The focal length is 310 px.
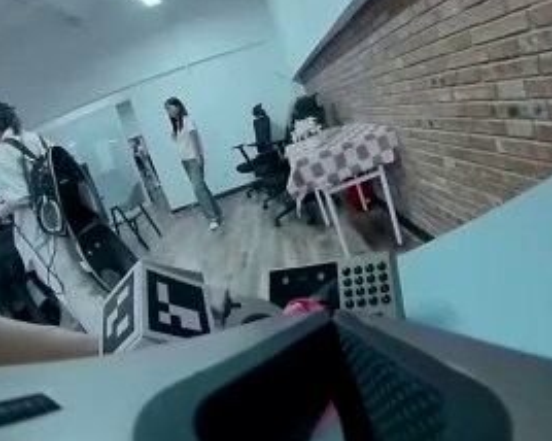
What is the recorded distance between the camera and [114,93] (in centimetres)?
408.7

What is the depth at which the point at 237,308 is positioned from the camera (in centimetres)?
30.8

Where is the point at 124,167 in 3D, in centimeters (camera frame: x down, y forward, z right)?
(-72.2, 462.0, -232.7)

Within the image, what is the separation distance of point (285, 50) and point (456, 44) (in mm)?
3165

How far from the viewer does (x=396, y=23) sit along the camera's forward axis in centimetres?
106.6

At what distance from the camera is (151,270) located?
0.759 feet

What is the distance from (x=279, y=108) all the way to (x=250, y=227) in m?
1.86

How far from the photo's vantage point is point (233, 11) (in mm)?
3646

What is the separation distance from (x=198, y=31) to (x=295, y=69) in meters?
1.61

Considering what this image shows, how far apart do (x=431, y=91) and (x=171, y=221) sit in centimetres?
416.3

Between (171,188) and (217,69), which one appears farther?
(171,188)

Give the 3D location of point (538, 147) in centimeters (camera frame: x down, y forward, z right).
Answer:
(-16.7, 63.0, 69.9)

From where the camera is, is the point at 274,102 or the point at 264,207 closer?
the point at 264,207

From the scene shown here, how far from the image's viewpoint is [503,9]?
0.53 meters

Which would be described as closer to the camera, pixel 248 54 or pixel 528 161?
pixel 528 161

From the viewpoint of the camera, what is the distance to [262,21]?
3688mm

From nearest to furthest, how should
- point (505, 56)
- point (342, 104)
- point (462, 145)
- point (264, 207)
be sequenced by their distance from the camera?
1. point (505, 56)
2. point (462, 145)
3. point (342, 104)
4. point (264, 207)

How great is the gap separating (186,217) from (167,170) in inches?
29.17

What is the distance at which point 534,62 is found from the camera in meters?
0.52

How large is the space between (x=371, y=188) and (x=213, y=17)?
3.25m

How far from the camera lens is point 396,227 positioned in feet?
5.81

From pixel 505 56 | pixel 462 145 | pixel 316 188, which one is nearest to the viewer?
pixel 505 56

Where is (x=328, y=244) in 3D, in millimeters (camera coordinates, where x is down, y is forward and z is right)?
(179, 2269, 377)
